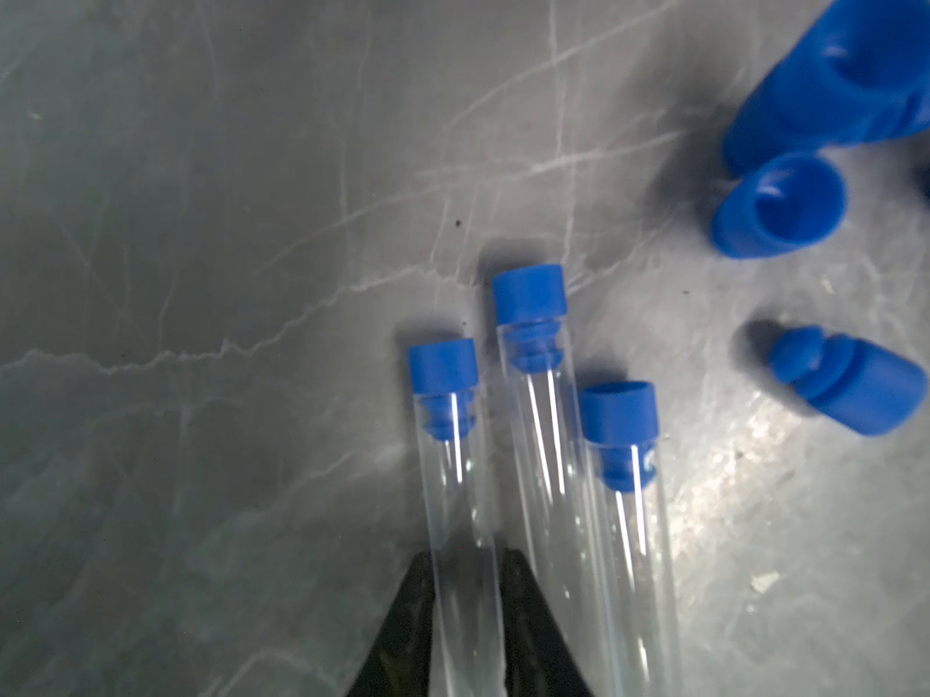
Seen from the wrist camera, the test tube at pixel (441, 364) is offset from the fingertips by nine millimetres left.
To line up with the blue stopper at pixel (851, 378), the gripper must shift right.
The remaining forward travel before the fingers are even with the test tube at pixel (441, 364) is fourteen millimetres.
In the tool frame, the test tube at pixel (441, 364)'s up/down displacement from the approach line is forty-five millimetres up.
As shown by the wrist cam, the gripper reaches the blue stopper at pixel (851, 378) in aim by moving up.
